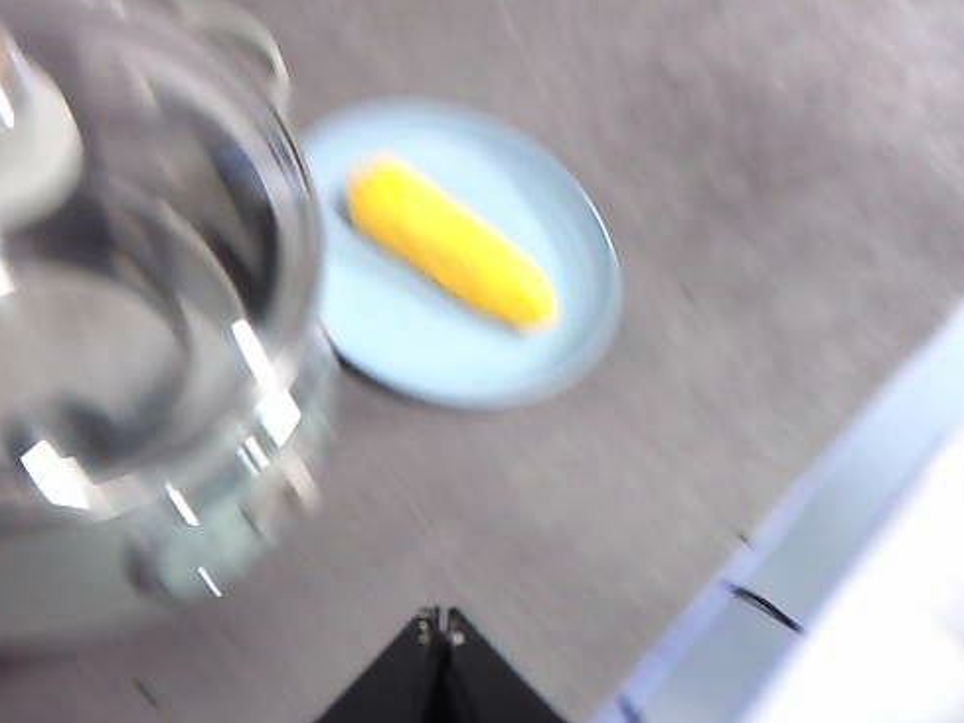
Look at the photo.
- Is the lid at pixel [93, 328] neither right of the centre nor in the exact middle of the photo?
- yes
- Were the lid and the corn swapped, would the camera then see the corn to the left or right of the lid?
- left
